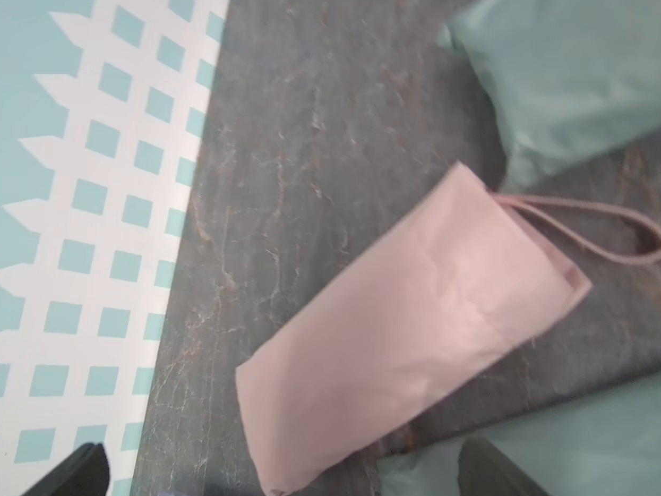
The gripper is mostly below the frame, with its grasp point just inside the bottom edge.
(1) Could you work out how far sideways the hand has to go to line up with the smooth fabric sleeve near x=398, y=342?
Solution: 4.7cm right
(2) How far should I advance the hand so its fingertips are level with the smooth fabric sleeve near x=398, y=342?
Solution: 5.1cm
